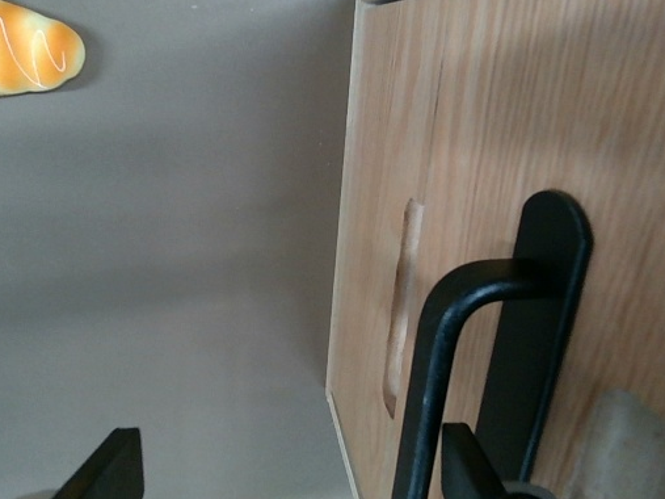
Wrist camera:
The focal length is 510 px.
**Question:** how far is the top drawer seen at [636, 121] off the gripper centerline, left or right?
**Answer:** 3.1 inches to the right

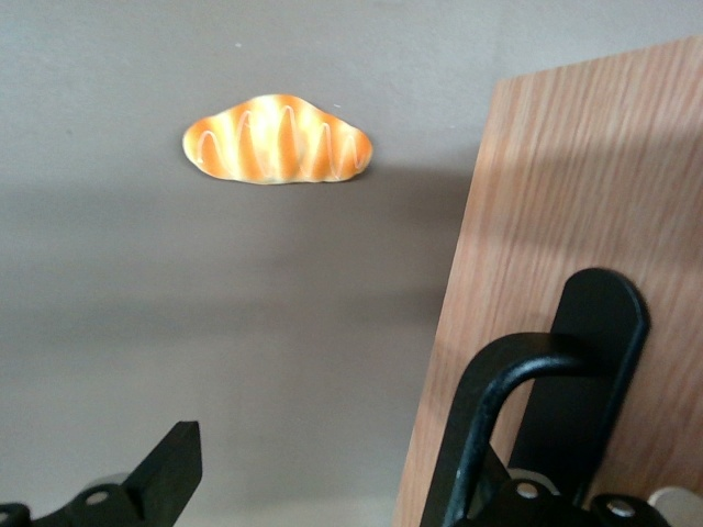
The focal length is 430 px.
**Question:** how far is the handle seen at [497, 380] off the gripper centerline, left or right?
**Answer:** 2.0 inches to the right

